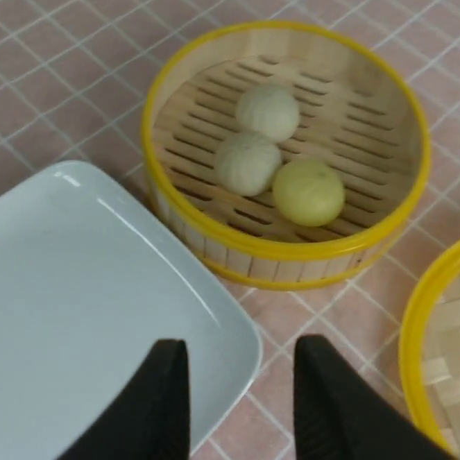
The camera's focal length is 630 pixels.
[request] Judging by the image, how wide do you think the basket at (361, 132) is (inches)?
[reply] 8.6 inches
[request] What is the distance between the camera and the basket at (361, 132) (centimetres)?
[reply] 53.8 centimetres
